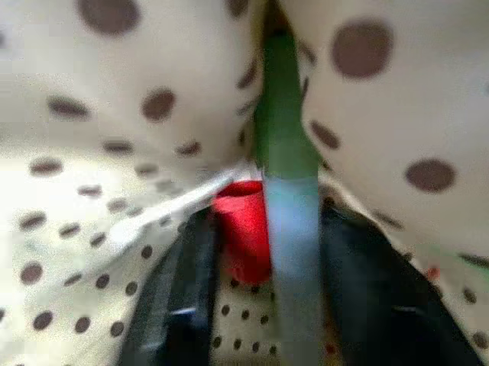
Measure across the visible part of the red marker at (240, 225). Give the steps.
True size ≈ 3.3 cm
Endpoints: (235, 182), (248, 283)
Size in pixels = sqrt((248 - 235)^2 + (283 - 182)^2) = 102 px
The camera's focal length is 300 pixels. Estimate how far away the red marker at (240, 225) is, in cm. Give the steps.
Depth = focal length * true size / size in pixels = 300 * 3.3 / 102 = 9.7 cm
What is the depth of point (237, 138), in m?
0.076
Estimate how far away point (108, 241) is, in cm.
9.3
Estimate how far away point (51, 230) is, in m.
0.082
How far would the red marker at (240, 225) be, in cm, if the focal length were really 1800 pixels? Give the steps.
Depth = focal length * true size / size in pixels = 1800 * 3.3 / 102 = 58.2 cm
